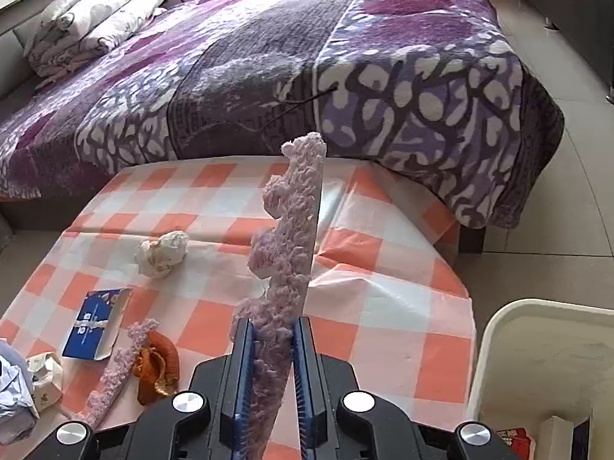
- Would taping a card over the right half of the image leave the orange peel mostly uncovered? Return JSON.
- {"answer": "yes"}
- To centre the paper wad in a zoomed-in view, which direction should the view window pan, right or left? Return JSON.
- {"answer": "left"}
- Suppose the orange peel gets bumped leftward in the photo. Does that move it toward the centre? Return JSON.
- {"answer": "no"}
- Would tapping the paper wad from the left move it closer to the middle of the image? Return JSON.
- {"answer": "yes"}
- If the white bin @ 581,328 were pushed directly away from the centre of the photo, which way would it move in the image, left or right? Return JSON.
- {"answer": "right"}
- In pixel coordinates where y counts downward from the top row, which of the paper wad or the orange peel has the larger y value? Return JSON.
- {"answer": "the orange peel"}
